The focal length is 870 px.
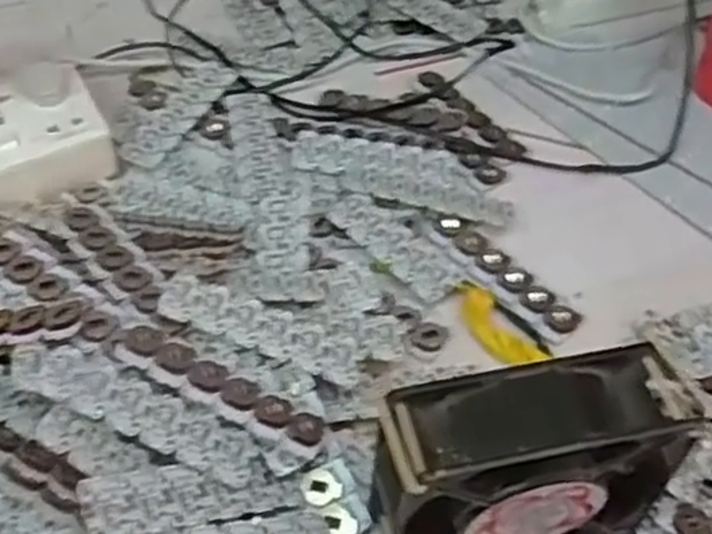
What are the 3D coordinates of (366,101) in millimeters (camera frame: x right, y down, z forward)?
(8, -121, 626)

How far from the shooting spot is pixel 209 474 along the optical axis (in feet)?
1.34

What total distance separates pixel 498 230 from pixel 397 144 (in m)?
0.09

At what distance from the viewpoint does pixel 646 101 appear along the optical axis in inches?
25.01

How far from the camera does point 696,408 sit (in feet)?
1.53

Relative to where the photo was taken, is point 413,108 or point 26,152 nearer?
point 26,152

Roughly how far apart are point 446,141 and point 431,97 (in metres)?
0.04

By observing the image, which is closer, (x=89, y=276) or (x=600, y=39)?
(x=89, y=276)

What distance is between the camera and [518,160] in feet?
1.96

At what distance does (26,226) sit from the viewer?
52.0 cm

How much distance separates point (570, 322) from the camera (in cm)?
51.4

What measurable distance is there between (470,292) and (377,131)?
152 millimetres

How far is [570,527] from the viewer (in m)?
0.39

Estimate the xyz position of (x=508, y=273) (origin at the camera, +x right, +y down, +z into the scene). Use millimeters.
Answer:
(91, 3, 533)

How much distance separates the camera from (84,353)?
428 millimetres

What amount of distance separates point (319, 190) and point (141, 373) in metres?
0.20

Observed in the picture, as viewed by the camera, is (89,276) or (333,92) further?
(333,92)

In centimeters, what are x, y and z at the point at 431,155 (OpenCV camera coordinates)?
(5.1, -7.6, 58.9)

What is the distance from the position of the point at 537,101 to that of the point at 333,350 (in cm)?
28.8

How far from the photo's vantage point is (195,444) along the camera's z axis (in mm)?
415

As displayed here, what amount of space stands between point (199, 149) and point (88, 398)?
0.23m

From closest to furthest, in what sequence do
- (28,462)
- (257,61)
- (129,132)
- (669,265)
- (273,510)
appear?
1. (28,462)
2. (273,510)
3. (669,265)
4. (129,132)
5. (257,61)

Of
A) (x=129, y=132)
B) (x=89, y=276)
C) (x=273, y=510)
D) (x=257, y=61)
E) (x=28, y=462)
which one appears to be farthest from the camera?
(x=257, y=61)
